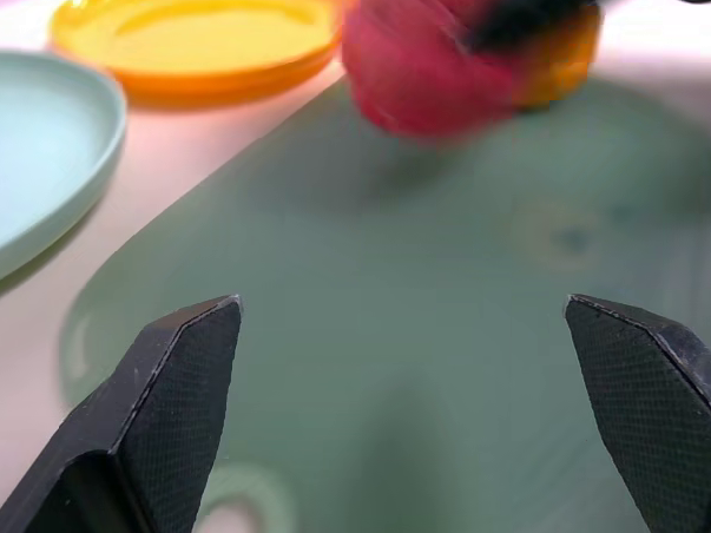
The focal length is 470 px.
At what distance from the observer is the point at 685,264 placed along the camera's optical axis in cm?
18.0

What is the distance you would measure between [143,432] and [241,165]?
18.0cm

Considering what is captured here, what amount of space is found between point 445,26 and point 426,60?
0.047ft

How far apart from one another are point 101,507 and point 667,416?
0.256ft

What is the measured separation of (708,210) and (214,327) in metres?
0.220

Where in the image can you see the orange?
(565, 57)

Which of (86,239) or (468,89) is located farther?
(86,239)

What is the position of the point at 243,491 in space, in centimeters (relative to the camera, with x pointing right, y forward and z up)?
(-2.9, 12.1, -5.9)

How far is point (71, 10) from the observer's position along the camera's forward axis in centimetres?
31.7

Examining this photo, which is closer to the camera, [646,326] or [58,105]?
[646,326]

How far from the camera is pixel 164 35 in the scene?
1.064ft

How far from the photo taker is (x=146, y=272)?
17.7 cm

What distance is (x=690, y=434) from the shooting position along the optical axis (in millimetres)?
62

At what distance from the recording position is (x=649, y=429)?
0.071 m

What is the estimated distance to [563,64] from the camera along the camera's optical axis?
0.232 m

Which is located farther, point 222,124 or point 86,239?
point 222,124

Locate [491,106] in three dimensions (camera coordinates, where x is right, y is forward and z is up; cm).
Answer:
(4.5, 15.4, 5.3)

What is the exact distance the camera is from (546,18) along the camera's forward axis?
0.153 metres
